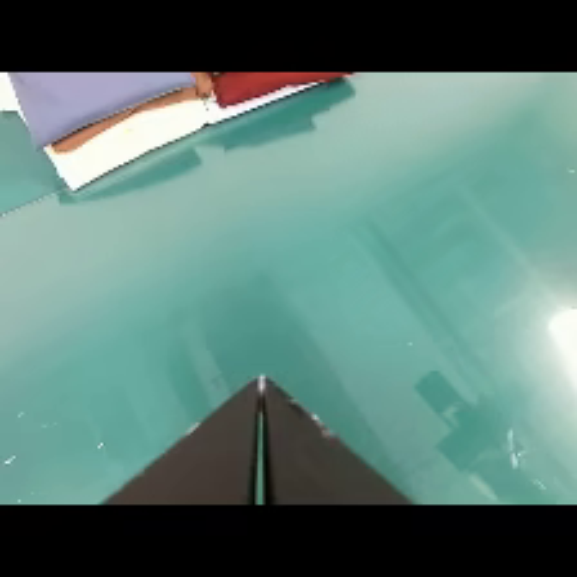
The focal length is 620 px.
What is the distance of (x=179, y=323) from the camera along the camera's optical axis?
58.4cm

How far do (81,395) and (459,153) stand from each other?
0.483 meters

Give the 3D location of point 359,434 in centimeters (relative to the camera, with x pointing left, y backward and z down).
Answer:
(-7.8, -53.1, 11.6)

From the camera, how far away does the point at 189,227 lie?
0.638m

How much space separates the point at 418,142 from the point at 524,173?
0.399ft

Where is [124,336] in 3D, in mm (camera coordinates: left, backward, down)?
(134, -575, 35)

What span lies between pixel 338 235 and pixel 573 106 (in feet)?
1.163

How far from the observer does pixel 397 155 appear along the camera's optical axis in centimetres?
69.8

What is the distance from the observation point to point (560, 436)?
0.537 meters

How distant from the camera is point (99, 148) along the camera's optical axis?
67.7 cm

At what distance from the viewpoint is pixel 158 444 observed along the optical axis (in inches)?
20.72

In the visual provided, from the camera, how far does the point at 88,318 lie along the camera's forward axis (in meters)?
0.584

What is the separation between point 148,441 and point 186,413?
0.040 meters

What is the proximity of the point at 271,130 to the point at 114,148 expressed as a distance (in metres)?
0.177

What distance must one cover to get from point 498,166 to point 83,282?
0.467 meters

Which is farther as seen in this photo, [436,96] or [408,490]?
[436,96]

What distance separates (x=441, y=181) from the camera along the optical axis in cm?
68.1

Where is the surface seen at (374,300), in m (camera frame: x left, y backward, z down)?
(-0.103, -0.601, 0.002)

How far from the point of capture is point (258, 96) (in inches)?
28.59
